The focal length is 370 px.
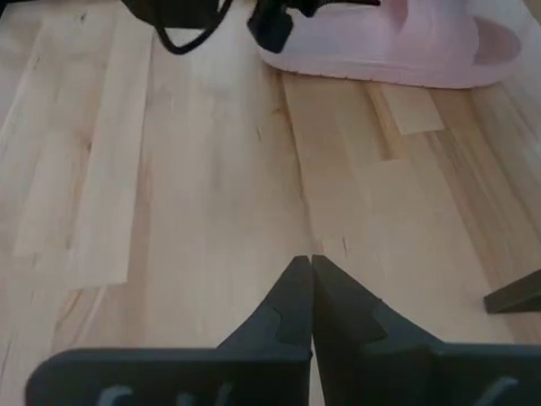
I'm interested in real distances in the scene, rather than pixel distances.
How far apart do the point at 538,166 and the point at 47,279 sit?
1.266ft

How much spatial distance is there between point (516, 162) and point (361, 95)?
5.69 inches

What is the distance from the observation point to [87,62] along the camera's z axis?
0.405 metres

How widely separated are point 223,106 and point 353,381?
31.9 cm

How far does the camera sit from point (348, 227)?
0.883ft

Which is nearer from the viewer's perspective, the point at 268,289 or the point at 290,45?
the point at 268,289

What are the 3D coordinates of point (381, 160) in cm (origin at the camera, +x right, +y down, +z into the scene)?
(9.2, -3.5, 30.1)

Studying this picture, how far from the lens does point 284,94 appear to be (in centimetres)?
35.4

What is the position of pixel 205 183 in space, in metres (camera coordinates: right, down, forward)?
(-0.053, -0.016, 0.302)

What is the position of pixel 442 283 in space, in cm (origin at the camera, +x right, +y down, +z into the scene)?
(11.5, 5.4, 24.1)

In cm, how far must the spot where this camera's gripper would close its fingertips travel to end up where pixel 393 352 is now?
5.7

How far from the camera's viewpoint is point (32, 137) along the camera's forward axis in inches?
13.70

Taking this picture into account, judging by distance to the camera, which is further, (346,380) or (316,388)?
(316,388)

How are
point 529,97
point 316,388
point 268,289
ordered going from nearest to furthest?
point 316,388 → point 268,289 → point 529,97

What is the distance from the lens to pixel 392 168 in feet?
0.971

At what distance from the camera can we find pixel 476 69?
32.5cm

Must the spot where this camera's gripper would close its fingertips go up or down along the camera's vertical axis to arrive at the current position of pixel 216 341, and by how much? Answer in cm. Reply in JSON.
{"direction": "down", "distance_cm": 6.8}

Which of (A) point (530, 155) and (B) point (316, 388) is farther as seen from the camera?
(A) point (530, 155)

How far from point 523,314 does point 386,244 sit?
94 millimetres

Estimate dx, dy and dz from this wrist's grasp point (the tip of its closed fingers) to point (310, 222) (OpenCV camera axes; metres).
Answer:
(0.017, -0.005, 0.165)

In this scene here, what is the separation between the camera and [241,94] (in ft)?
1.176

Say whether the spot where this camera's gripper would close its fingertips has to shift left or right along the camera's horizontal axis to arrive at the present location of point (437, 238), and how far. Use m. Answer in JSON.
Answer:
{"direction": "right", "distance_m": 0.107}

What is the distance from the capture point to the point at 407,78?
0.346m

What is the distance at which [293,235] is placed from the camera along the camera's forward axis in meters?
0.269

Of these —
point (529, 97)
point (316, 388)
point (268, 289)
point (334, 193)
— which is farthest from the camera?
point (529, 97)

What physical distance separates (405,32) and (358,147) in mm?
143

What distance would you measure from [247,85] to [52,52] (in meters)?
0.240
